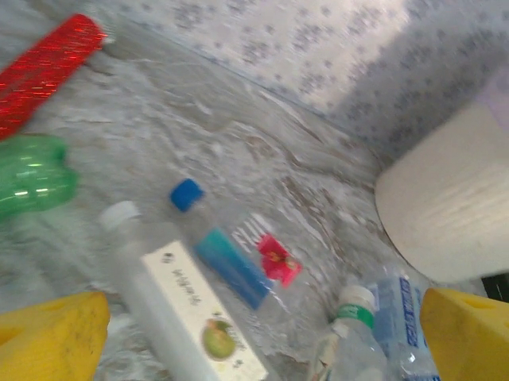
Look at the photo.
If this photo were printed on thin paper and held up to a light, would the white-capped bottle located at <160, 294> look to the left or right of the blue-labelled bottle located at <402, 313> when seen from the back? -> right
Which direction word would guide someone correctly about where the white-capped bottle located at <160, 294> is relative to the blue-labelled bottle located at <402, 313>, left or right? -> left
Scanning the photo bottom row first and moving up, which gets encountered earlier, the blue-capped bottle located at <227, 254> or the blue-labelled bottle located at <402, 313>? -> the blue-labelled bottle
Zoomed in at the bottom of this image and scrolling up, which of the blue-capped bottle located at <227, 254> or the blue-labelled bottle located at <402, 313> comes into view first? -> the blue-labelled bottle
